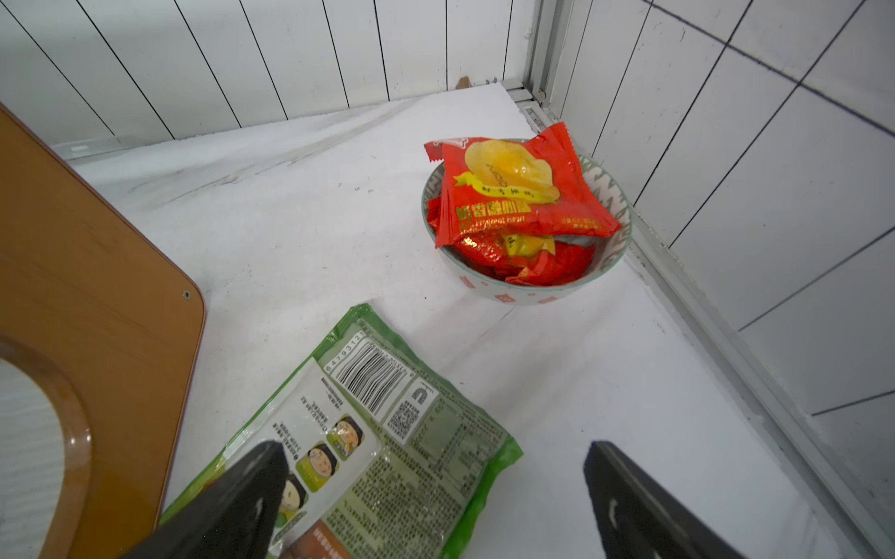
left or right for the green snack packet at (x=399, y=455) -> Left.
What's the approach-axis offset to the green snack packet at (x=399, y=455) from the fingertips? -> I'd say 38 mm.
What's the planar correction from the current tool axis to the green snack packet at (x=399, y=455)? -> The gripper should go 19 mm left and 52 mm down.
